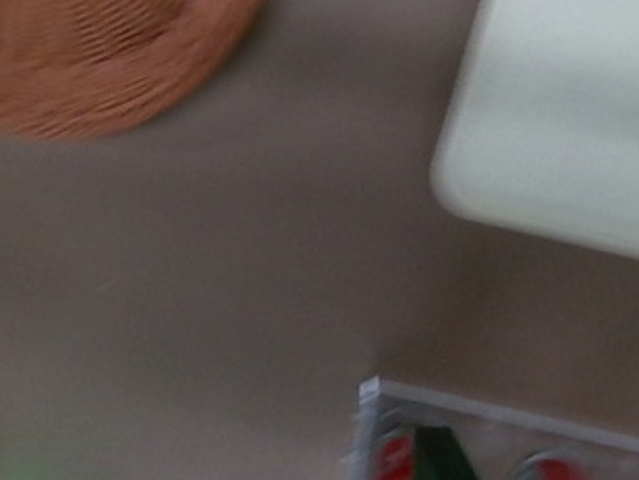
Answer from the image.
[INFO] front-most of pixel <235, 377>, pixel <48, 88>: pixel <48, 88>
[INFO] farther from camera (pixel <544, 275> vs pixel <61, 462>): pixel <61, 462>
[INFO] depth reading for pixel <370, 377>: 0.60 metres
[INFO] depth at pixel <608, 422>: 0.60 metres
